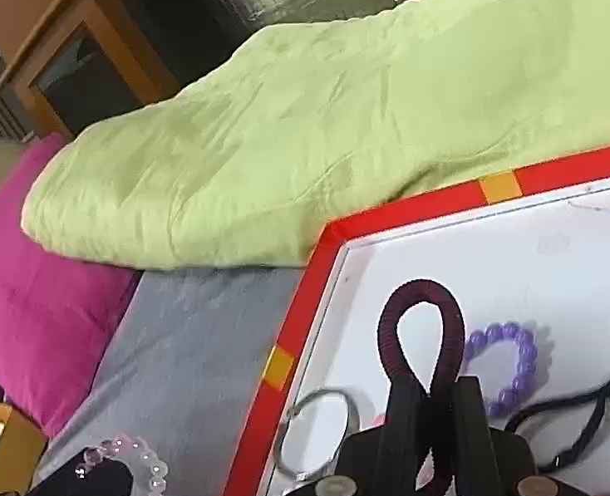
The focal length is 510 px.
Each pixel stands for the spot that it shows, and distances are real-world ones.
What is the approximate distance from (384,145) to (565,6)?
180 millimetres

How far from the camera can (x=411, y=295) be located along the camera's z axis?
152 mm

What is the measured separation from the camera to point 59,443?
50.1cm

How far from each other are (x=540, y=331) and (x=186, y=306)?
37.1cm

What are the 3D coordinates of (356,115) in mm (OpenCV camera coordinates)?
(36, -99, 374)

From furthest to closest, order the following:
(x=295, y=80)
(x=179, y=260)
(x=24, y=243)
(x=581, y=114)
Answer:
(x=24, y=243) → (x=295, y=80) → (x=179, y=260) → (x=581, y=114)

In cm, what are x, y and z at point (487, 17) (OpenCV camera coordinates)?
(13.5, -18.3, 35.4)

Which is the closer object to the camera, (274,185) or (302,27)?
(274,185)

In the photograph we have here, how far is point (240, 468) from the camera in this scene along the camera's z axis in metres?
0.285

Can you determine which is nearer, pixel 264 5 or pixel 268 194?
pixel 268 194

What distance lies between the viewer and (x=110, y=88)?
0.967 m

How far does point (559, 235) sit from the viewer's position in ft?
0.912

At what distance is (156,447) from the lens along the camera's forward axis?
1.282 feet

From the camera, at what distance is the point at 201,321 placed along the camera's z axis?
1.578 ft

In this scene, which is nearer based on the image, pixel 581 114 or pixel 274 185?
pixel 581 114

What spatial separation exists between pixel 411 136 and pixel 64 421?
1.593 feet

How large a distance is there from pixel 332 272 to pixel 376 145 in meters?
0.100

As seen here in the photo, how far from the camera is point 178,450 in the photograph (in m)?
0.371

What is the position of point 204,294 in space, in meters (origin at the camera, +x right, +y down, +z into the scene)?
(-0.104, 0.046, 0.513)

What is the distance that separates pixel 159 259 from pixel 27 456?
0.326m

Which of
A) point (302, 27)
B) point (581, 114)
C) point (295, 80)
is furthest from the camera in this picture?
point (302, 27)

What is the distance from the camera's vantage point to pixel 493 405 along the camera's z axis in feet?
0.733

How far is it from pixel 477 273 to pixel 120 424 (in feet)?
1.151
